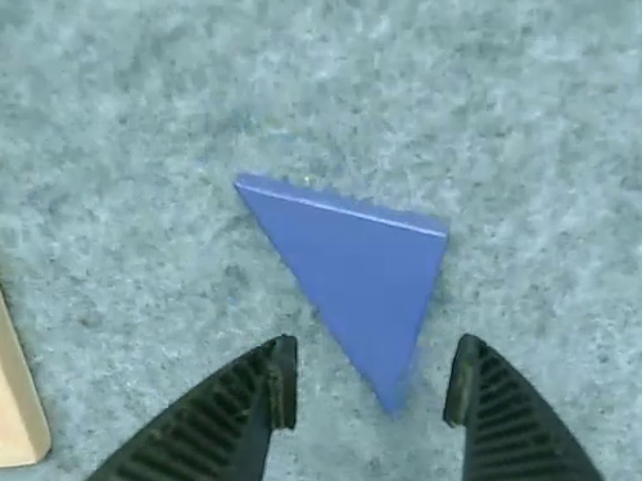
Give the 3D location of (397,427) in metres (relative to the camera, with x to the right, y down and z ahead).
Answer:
(0.019, 0.048, 0.147)

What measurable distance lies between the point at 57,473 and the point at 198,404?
3.39 inches

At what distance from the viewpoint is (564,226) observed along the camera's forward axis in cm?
12.8

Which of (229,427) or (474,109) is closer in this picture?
(229,427)

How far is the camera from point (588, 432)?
0.468 feet

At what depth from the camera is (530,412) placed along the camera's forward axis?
0.097 metres

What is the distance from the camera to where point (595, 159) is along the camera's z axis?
0.402 feet

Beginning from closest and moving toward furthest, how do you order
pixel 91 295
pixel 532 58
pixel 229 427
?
pixel 229 427 < pixel 532 58 < pixel 91 295

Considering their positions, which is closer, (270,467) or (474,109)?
(474,109)

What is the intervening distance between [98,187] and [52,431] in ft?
0.228

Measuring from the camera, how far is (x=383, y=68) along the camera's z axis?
0.120 m

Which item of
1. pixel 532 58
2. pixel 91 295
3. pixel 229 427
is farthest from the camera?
pixel 91 295

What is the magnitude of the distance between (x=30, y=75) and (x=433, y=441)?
12.8 centimetres

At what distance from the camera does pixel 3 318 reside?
14.4 cm

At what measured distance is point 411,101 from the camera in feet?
0.400

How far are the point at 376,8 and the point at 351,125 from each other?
0.024 metres

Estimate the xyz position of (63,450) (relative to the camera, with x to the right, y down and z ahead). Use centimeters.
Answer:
(-6.9, 5.6, 15.7)

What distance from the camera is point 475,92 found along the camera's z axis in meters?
0.120

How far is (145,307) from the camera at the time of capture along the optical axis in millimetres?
142

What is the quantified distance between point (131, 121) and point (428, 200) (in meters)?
0.068

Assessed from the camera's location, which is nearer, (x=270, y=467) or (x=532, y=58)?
(x=532, y=58)

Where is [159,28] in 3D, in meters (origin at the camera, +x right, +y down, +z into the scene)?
(-0.033, -0.044, 0.122)

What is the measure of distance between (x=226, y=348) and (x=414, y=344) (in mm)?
46
